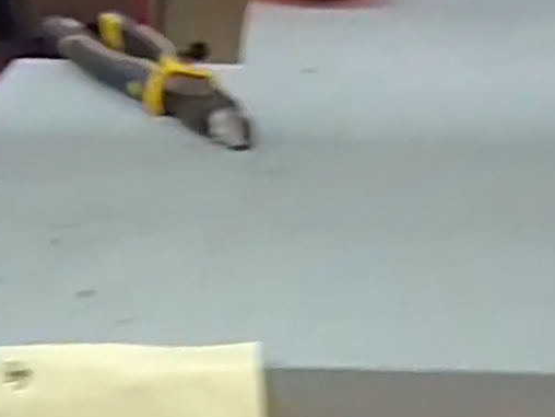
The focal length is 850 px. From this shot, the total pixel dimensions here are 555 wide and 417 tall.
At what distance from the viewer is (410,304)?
0.955ft

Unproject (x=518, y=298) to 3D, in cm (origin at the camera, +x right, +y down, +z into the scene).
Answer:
(8.2, 3.1, 29.3)

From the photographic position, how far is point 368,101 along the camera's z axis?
1.589 feet

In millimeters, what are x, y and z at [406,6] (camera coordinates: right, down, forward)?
(94, -146, 650)

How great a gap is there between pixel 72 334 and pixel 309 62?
0.311m

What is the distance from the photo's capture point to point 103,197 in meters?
0.356

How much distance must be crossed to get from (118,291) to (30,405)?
52 millimetres

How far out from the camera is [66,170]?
38.3 cm

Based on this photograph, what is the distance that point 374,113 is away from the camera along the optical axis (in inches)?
18.41

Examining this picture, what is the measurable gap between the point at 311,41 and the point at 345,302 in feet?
1.035

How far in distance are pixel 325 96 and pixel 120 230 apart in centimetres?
18.9

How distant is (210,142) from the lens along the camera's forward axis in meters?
0.412

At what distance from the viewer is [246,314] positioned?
0.929ft

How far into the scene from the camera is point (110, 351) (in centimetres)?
26.0

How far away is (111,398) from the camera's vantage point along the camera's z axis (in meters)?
0.256

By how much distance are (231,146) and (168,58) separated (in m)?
0.088

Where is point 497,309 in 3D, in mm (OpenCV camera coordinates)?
(74, 34, 287)
